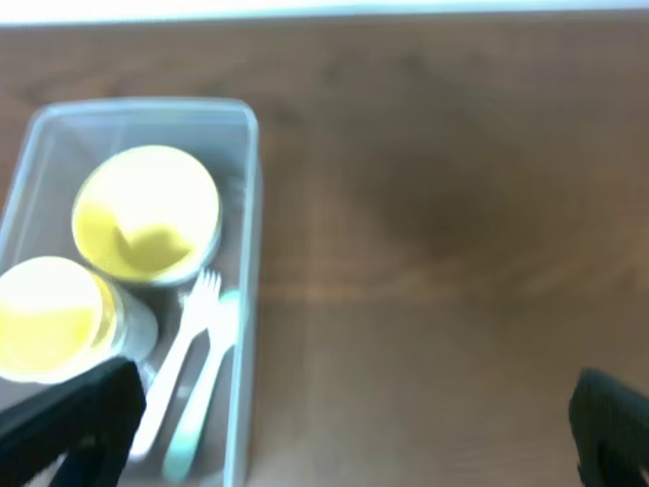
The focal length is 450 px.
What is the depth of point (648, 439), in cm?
7.0
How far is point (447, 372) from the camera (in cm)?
39.3
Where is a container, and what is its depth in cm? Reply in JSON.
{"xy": [82, 132], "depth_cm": 37.9}
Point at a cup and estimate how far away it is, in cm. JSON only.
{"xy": [147, 212], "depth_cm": 41.5}
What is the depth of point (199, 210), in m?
0.41
